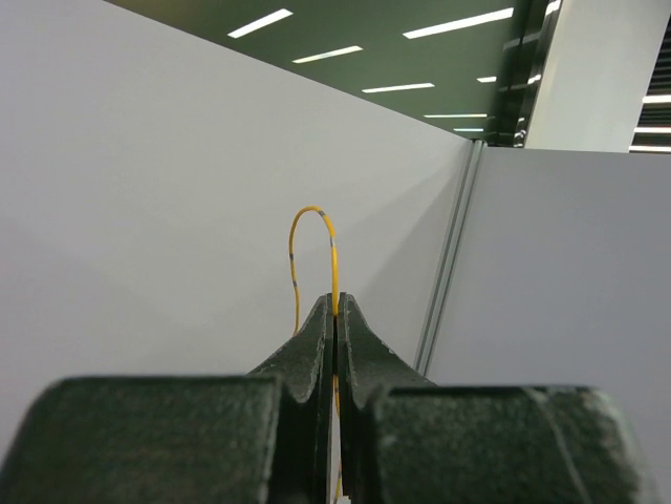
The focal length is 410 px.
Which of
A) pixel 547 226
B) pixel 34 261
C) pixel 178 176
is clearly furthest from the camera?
pixel 547 226

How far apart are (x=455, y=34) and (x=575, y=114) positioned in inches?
30.55

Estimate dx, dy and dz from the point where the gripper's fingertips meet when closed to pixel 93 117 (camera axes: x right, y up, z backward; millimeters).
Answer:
(-313, 192, -366)

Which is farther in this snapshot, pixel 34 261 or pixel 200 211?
pixel 200 211

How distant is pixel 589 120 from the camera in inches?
84.73

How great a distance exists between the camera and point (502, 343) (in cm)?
83.8

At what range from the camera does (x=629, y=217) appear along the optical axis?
2.241 feet

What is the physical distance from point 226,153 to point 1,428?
1.559 feet

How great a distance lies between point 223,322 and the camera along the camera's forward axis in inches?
26.84

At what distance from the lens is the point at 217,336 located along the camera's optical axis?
26.79 inches

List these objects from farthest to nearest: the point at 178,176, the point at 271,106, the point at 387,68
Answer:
the point at 387,68
the point at 271,106
the point at 178,176

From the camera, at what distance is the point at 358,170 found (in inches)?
30.35

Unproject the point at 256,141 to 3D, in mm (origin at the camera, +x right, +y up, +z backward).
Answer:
(-134, 177, -647)

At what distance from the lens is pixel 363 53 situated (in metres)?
1.955

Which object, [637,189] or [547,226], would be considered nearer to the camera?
[637,189]

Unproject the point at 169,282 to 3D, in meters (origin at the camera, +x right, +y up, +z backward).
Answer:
(-0.260, -0.044, -0.617)

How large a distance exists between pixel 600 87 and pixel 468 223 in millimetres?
1809

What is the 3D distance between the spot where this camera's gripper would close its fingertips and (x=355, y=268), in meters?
0.669

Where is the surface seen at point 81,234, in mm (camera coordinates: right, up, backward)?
(-344, 25, -537)

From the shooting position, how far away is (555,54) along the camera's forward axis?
6.238 feet

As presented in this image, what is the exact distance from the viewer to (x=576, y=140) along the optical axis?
211.5cm

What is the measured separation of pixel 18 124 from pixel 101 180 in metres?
0.102

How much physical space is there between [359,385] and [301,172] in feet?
2.155

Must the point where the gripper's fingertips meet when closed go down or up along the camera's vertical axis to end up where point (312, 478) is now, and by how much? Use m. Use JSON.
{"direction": "down", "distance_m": 0.018}

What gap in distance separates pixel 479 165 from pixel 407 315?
37.6 cm

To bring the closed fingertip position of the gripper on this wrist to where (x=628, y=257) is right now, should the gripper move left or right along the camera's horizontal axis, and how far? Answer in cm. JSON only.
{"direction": "right", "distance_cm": 48.0}

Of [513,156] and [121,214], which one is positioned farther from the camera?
[513,156]
